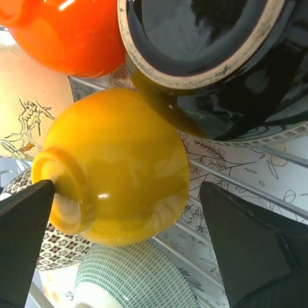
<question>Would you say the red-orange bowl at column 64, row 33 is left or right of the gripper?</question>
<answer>left</answer>
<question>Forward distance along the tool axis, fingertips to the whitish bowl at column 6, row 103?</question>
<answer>6.5 cm</answer>
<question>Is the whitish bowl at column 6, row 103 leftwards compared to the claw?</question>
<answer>yes</answer>
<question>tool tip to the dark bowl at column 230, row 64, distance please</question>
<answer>9.7 cm</answer>
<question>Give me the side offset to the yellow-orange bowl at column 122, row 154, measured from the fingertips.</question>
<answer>left by 0.2 cm</answer>
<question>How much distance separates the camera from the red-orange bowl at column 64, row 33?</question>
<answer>13.7 cm</answer>
